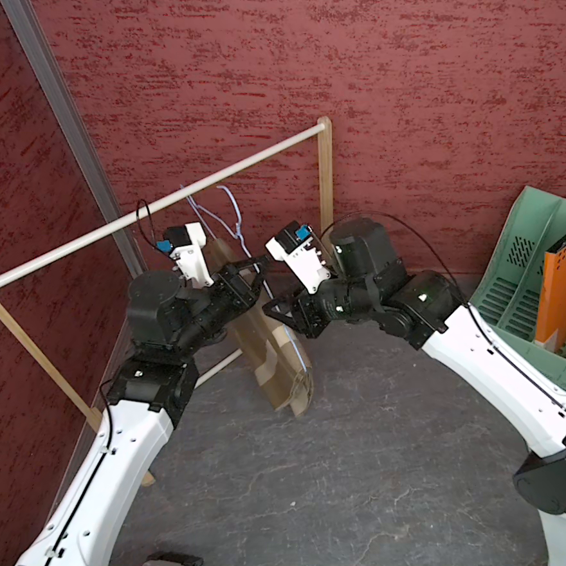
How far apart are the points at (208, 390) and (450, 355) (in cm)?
65.0
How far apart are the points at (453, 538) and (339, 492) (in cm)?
21.8
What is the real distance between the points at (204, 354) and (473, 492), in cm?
64.3
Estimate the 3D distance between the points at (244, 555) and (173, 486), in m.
0.192
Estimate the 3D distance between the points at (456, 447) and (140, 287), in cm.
67.8
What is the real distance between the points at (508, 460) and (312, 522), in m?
0.399
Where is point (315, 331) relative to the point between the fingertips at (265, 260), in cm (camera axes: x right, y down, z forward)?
7.9, 10.5, -7.0
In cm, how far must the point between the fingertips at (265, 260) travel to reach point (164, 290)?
20.2
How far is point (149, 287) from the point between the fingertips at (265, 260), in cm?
20.7
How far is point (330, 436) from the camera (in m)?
0.947
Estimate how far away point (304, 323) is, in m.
0.611
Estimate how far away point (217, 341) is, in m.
0.638
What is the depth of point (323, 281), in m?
0.638
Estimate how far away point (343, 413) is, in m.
0.983
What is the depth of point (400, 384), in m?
1.039
